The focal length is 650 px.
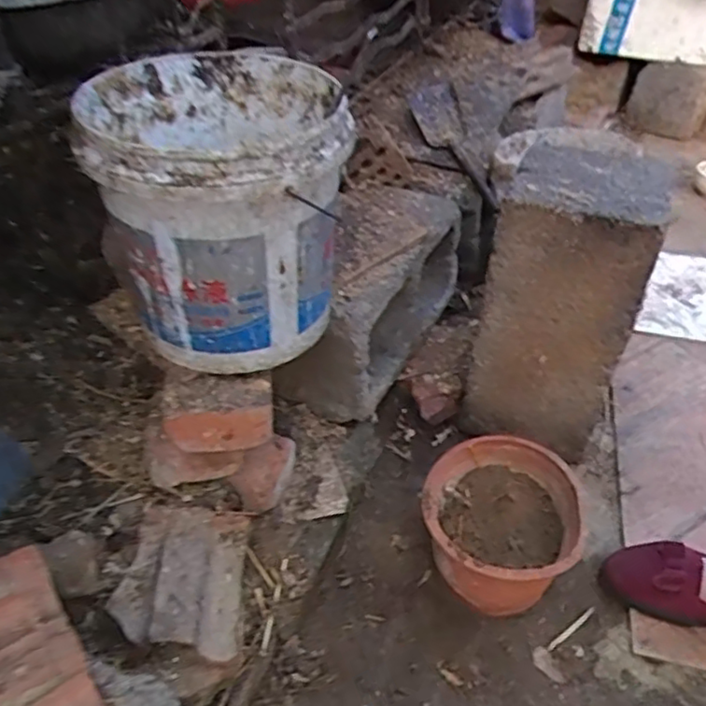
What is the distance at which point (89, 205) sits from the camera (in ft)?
4.050

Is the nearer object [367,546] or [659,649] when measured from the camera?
[659,649]

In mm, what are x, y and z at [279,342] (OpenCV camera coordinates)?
(-79, -12, 701)

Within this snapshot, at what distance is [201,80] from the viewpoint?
722mm

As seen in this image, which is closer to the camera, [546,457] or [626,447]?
[546,457]

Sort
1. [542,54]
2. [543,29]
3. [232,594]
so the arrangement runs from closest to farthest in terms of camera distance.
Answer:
[232,594] < [542,54] < [543,29]

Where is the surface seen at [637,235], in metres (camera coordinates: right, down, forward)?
(0.308, -0.127, 0.707)

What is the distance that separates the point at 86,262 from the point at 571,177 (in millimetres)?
780

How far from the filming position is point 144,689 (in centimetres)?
46.9

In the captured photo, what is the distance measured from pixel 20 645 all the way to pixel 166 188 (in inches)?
14.43

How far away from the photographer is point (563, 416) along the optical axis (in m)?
0.875

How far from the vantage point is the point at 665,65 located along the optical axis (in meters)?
1.745

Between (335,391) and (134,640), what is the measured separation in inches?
15.84

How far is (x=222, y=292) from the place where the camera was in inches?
24.90

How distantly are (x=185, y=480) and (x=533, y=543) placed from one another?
394mm

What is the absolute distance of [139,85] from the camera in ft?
2.238

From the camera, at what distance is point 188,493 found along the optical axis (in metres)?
0.722

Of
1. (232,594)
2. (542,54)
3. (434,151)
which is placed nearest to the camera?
(232,594)

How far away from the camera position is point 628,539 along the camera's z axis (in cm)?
82.2

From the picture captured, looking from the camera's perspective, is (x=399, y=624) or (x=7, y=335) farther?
(x=7, y=335)

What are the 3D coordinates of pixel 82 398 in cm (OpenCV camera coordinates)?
(-36.0, 6.0, 86.2)

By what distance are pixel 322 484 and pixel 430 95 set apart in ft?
2.583

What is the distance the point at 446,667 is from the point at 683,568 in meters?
0.283
